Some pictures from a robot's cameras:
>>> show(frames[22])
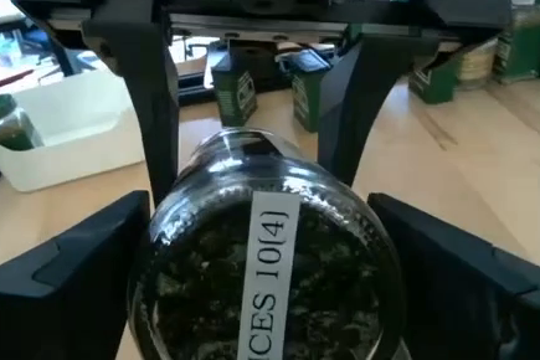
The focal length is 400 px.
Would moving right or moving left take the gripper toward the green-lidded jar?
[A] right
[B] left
B
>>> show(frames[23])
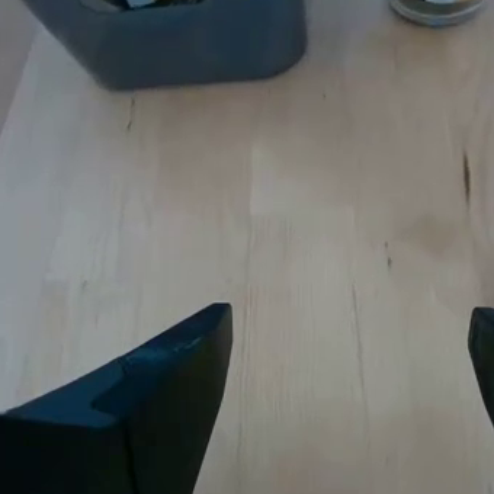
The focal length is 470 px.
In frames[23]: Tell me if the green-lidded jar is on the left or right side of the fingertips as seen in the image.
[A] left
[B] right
B
